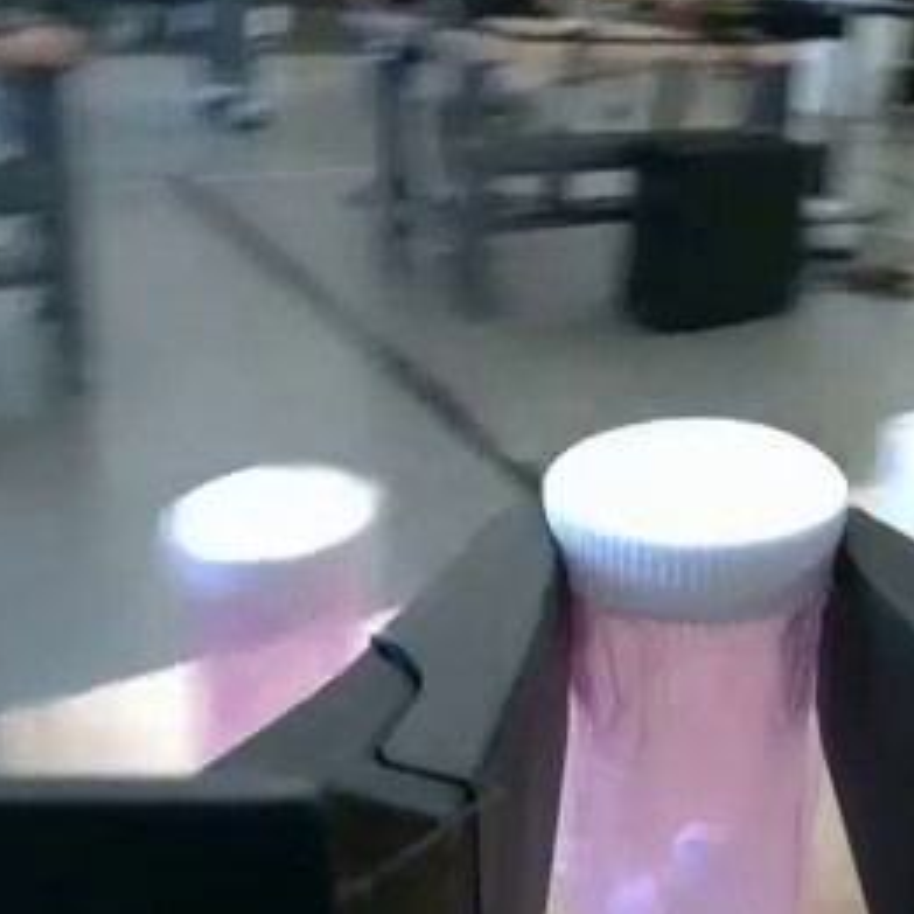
Given a 0.4 inches finger opening, is the white ribbed cap at (691, 506) narrow enough?
=> no
Which is it for the white ribbed cap at (691, 506) to reach the pink bottle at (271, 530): farther from the camera, or closer to it?
=> farther
With the white ribbed cap at (691, 506) as the goal, is the required motion of the pink bottle to the left or to the right in the image?
=> right
